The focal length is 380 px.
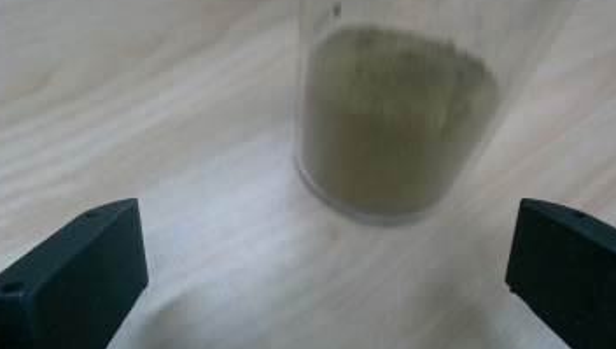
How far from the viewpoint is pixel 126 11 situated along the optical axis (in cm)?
20.7

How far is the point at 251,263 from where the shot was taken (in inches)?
4.84

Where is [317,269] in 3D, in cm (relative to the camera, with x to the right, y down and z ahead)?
(0.3, 3.1, 12.4)

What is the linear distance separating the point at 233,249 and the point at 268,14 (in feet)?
0.48

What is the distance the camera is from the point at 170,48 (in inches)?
7.48

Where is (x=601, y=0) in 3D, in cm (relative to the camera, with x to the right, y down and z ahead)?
(18.5, -11.0, 25.0)

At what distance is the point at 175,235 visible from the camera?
0.13 m

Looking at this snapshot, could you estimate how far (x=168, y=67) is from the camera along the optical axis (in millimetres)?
181

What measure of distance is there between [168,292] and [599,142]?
0.606 feet

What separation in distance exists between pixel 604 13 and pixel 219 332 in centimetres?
28.4

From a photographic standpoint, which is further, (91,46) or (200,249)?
(91,46)

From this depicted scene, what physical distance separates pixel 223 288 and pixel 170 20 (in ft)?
0.51

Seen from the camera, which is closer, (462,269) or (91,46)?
(462,269)

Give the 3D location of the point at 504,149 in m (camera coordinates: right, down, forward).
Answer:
(0.082, -0.010, 0.163)

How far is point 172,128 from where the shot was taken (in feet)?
0.51

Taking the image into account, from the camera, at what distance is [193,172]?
144 mm

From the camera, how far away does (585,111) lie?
0.18m

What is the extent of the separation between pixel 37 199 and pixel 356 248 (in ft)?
0.38

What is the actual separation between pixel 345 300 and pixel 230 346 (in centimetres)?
3.7

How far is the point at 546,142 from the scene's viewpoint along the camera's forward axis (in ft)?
0.55
